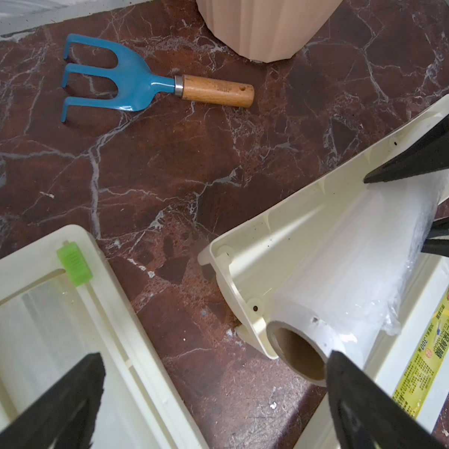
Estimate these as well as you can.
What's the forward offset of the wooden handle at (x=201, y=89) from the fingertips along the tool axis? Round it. Around 9 in forward.
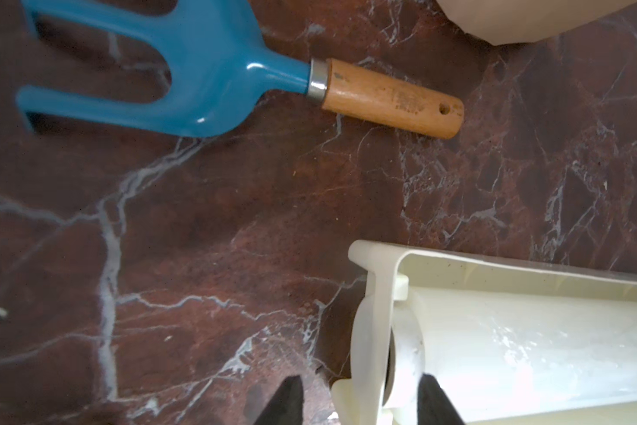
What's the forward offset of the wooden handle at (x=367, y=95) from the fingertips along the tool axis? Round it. Around 4 in forward.
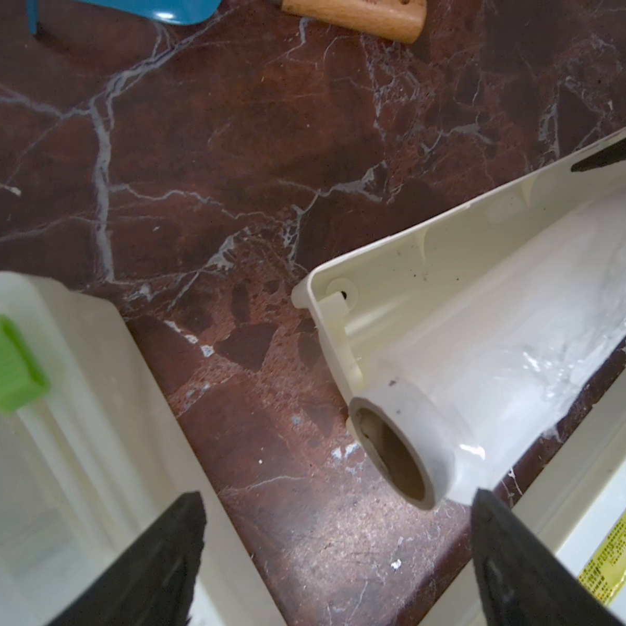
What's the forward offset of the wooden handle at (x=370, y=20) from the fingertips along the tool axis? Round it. Around 7 in forward.
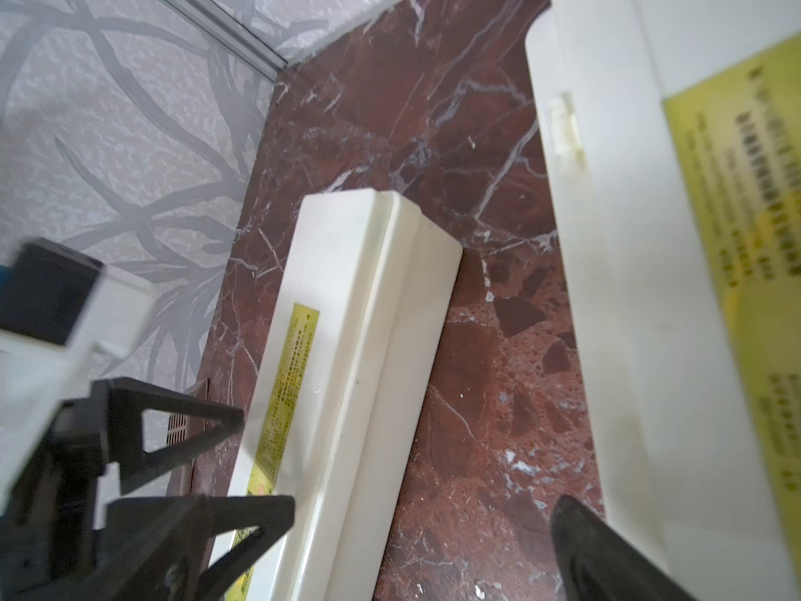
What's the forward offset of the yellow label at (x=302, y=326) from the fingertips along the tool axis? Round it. Around 5 in forward.
